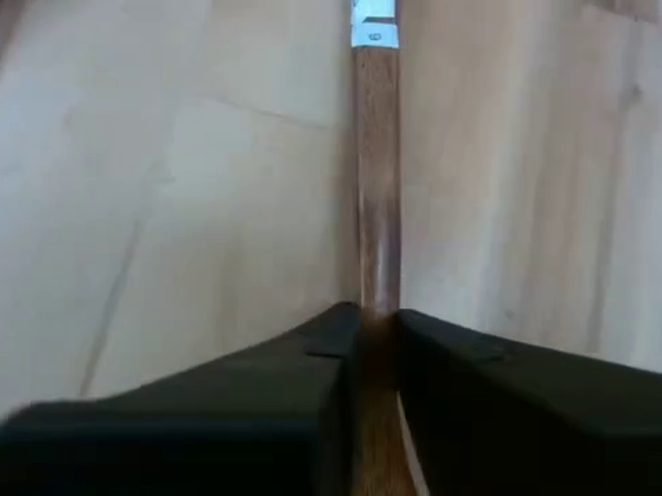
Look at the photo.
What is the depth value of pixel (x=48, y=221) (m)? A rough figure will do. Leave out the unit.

0.09

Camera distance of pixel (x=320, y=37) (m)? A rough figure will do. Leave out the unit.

0.10

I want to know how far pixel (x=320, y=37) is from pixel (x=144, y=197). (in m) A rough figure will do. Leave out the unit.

0.05

